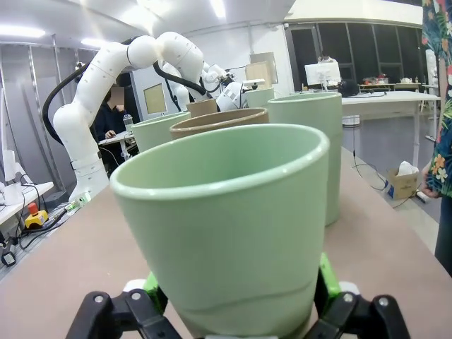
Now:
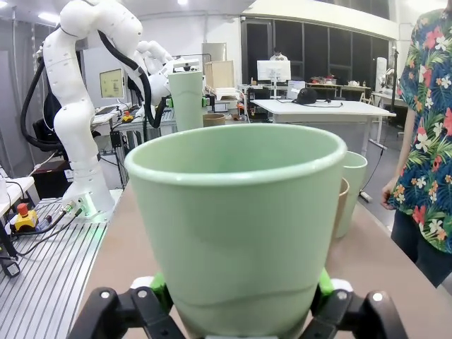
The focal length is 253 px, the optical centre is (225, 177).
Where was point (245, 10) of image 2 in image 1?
[286, 17]
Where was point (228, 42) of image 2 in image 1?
[275, 51]
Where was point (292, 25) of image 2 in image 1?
[336, 27]
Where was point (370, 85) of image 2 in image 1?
[423, 81]
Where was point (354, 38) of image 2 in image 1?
[399, 32]
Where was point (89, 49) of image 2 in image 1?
[136, 70]
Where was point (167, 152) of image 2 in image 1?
moved
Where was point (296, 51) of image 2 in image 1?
[344, 53]
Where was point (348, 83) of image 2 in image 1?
[401, 81]
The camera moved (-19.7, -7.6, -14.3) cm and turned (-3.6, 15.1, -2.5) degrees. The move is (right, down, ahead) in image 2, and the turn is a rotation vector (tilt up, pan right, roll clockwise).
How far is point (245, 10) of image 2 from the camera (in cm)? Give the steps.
In image 1: (286, 17)
Lens distortion: too large to triangulate
Estimated depth ~ 542.0 cm
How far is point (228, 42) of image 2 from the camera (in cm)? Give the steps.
In image 1: (275, 51)
Lens distortion: too large to triangulate
Estimated depth ~ 592.2 cm
